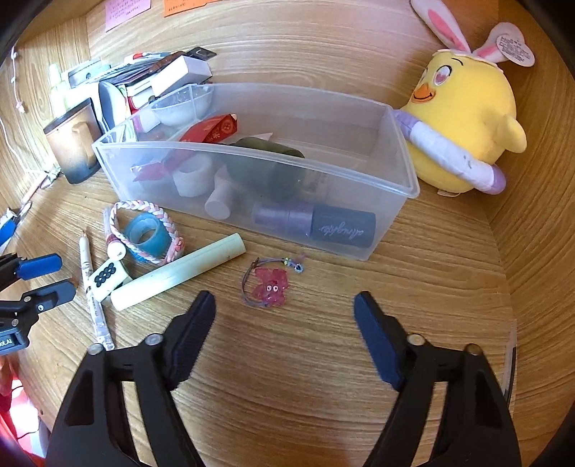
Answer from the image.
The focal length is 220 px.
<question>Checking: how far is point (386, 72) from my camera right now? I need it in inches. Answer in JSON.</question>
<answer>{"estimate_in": 8.8}</answer>
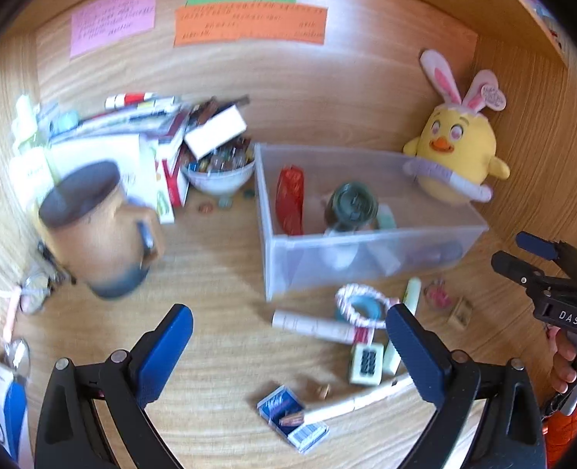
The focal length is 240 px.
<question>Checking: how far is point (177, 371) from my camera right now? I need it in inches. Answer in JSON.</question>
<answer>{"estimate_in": 6.1}</answer>
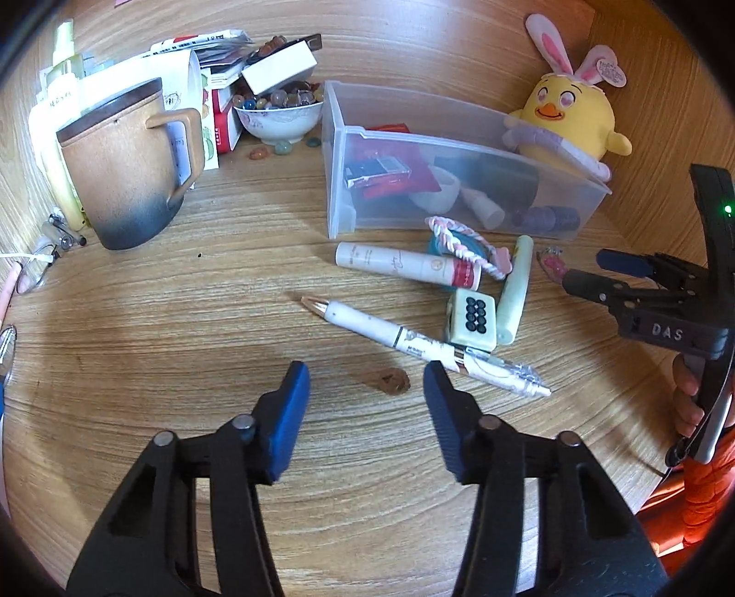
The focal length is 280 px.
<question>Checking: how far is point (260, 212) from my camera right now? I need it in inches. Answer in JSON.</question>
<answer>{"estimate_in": 7.8}</answer>
